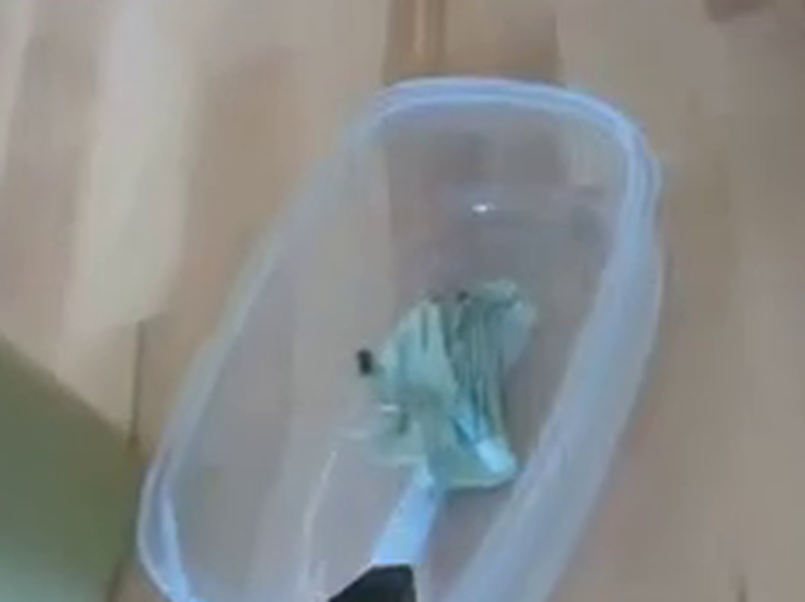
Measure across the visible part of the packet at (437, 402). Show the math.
Real span ≈ 4.9 cm
Endpoints: (430, 483), (448, 295)
Apparent span = √((448 − 430)² + (483 − 295)²) = 189 px
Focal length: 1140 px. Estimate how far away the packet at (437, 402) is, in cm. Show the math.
Distance from the camera = focal length × real span / apparent span = 1140 × 4.9 / 189 = 29.6 cm
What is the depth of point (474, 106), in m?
0.282
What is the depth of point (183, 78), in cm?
39.7
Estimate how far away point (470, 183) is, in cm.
32.0
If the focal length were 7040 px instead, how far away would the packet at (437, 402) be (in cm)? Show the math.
Distance from the camera = focal length × real span / apparent span = 7040 × 4.9 / 189 = 182.5 cm
